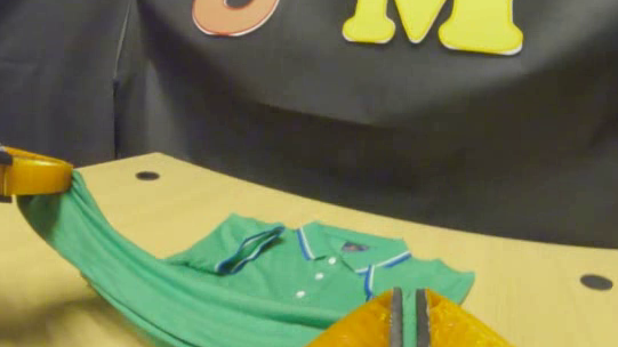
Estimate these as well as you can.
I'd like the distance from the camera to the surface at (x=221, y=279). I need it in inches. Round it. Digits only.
17
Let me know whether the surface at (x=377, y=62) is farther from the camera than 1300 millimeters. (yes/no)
No
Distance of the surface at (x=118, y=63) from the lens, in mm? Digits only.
977
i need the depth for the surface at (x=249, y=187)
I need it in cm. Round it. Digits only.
79
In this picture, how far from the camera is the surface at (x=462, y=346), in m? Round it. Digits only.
0.09
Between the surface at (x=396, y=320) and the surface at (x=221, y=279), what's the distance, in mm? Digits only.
366
